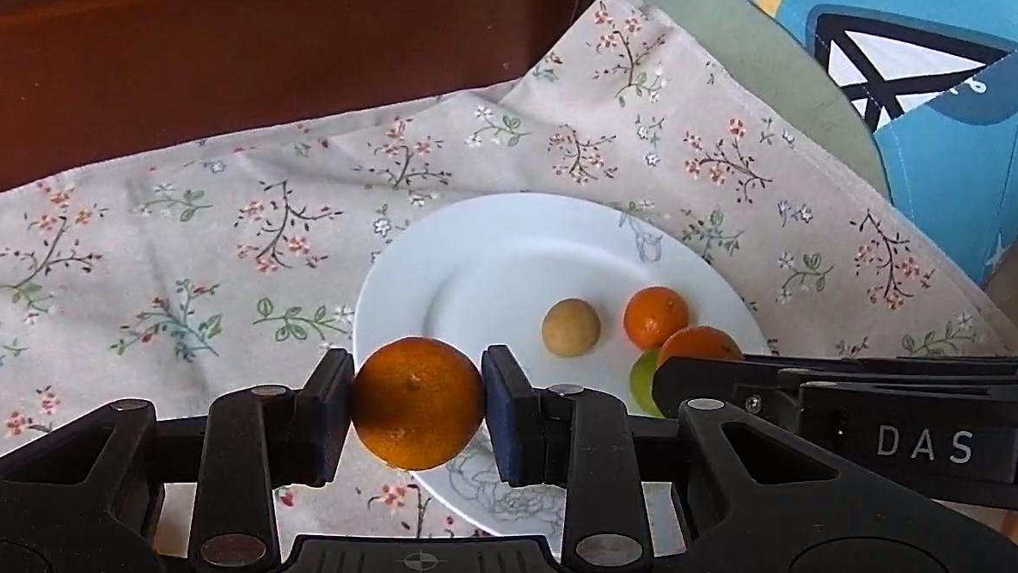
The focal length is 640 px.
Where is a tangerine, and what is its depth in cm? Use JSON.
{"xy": [419, 392], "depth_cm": 13.6}
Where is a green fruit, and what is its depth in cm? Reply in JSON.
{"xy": [638, 368], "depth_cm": 26.6}
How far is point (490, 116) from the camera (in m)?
0.411
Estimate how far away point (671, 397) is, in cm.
17.3
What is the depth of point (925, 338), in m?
0.265
